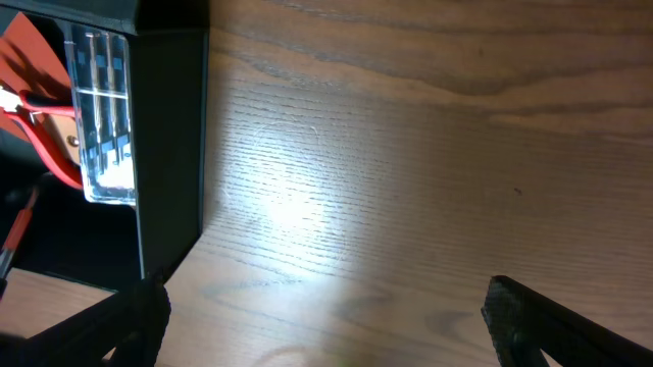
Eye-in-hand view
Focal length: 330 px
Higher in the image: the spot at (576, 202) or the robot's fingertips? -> The spot at (576, 202) is higher in the image.
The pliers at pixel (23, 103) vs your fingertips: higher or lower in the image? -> The pliers at pixel (23, 103) is higher in the image.
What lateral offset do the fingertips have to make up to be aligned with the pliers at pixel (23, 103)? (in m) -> Best guess: 0.209 m left.
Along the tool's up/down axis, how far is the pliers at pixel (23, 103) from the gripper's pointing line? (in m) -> 0.026 m up.
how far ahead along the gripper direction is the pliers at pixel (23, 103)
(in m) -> Estimated 0.157 m.
